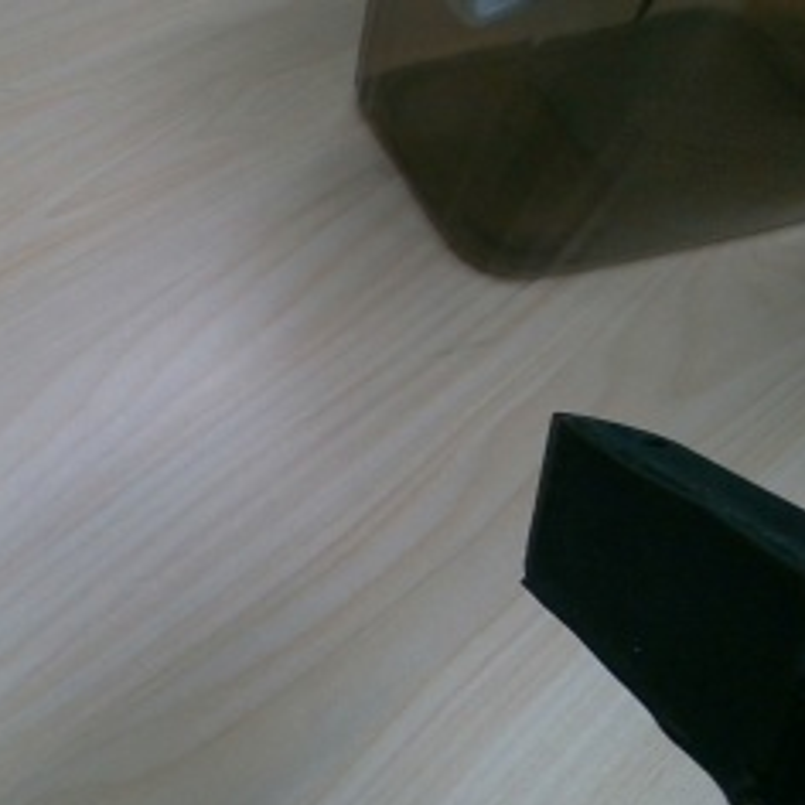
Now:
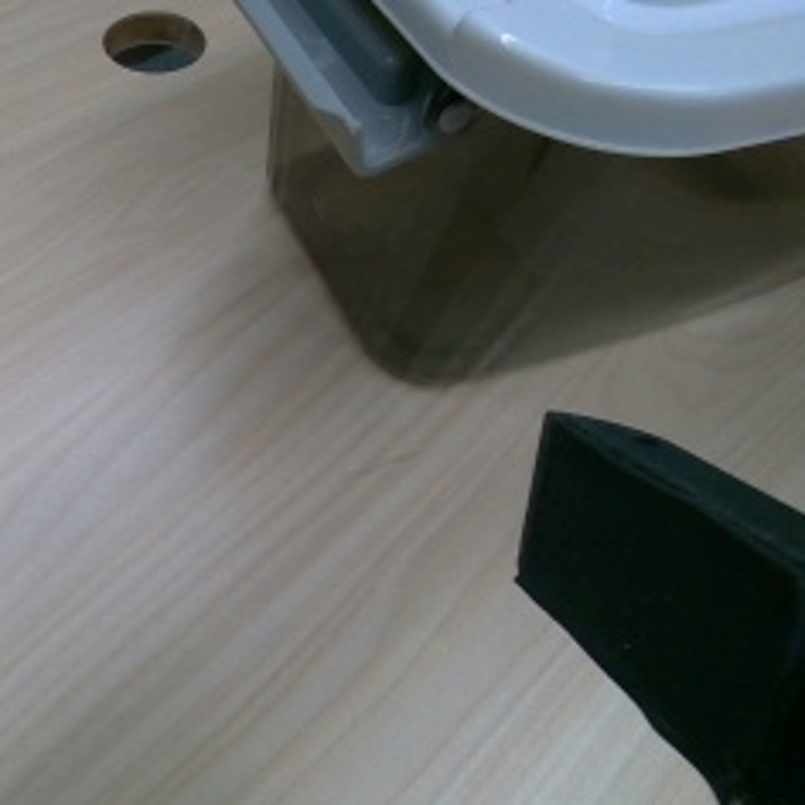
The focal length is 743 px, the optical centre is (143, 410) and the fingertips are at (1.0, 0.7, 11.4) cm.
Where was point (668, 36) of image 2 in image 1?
out of view
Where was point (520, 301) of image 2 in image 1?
[594, 201]
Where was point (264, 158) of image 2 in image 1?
[353, 71]
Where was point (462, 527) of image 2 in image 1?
[541, 405]
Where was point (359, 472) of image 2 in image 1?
[441, 352]
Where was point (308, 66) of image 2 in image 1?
out of view
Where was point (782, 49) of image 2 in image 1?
out of view
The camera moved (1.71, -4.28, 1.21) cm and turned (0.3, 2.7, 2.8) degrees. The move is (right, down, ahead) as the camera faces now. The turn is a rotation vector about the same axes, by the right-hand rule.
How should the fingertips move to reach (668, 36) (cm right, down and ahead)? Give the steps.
Same point in image 1: out of view, so can't triangulate
Depth ~ 15.3 cm
Right of the camera = (x - centre x) * depth / focal length = (668 - 143) * 15.3 / 743 = 10.8 cm
Down from the camera = (y - centre y) * depth / focal length = (36 - 410) * 15.3 / 743 = -7.7 cm
Offset = (right, down, depth) - fingertips = (10.8, -7.7, 15.3) - (1.0, 0.7, 11.4) = (9.8, -8.4, 3.9) cm
Between the fingers? no
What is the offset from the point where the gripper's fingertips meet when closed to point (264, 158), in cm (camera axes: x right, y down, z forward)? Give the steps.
Same point in image 1: (353, 71)
Lens distortion: small
With the camera's turn undone = (353, 71) rotated by (-0.3, -2.7, -2.8) degrees = (299, 71)
Parallax in y = 71 - 158 = -87 px
Pixels from centre = 71 - 410 = -339 px
Depth = (focal length * move down - pixels from centre * move ahead) / parallax = (743 * (-4.28) - (-339) * 1.21) / (-87) = (-3180.04 - (-410.19)) / (-87) = -2769.85 / (-87) = 31.8 cm
Right of the camera = (x - centre x) * depth / focal length = (264 - 143) * 31.8 / 743 = 5.2 cm
Down from the camera = (y - centre y) * depth / focal length = (158 - 410) * 31.8 / 743 = -10.8 cm
Offset = (right, down, depth) - fingertips = (5.2, -10.8, 31.8) - (1.0, 0.7, 11.4) = (4.2, -11.5, 20.4) cm
Between the fingers? no
